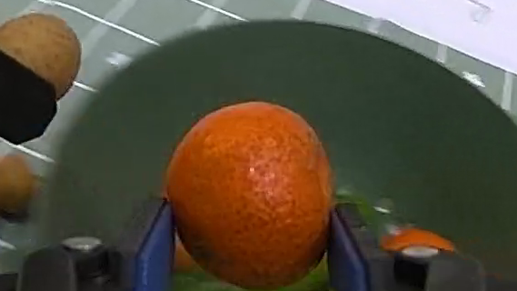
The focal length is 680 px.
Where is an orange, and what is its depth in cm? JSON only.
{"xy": [251, 195], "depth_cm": 13.1}
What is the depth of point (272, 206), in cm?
13.1
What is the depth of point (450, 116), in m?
0.289
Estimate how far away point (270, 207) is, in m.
0.131
